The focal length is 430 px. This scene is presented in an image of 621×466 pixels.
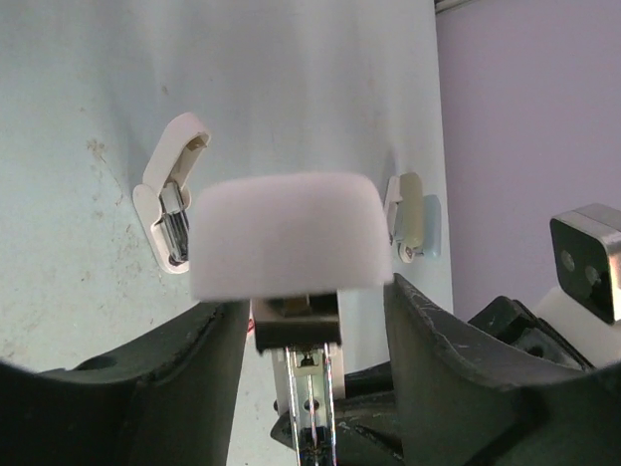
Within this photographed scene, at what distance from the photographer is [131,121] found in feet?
0.932

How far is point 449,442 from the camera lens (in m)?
0.075

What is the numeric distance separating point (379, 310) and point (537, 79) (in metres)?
0.518

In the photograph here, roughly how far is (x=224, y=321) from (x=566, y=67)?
0.803 meters

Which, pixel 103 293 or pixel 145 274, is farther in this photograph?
pixel 145 274

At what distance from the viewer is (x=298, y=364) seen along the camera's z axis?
15.5 centimetres

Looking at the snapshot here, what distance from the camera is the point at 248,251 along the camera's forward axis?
0.102m

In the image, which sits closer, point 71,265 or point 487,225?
point 71,265

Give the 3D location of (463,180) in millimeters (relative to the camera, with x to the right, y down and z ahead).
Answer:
(288, -98, 796)

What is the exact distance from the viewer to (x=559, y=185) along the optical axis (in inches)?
27.43

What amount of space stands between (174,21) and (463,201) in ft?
2.042

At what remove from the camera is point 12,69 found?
0.761ft

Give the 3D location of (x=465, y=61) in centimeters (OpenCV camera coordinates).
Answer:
(29.8, -33.0, 80.8)

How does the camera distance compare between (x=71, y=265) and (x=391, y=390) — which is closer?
(x=391, y=390)

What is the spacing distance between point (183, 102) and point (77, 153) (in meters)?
0.092

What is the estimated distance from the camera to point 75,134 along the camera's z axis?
0.255 meters

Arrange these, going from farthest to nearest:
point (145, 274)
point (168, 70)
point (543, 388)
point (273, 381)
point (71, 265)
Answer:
1. point (273, 381)
2. point (168, 70)
3. point (145, 274)
4. point (71, 265)
5. point (543, 388)

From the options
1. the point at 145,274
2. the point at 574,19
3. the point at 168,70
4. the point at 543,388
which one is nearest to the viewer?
the point at 543,388

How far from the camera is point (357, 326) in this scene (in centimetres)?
48.2

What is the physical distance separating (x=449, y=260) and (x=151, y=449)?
0.716 meters

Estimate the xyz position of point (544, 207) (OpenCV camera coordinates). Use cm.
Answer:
(39.7, -4.3, 70.9)

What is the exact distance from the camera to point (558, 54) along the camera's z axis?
708 millimetres

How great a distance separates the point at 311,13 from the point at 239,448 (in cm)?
42.9
